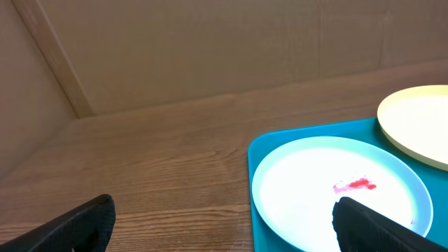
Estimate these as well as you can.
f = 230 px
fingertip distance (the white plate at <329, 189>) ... 233 mm
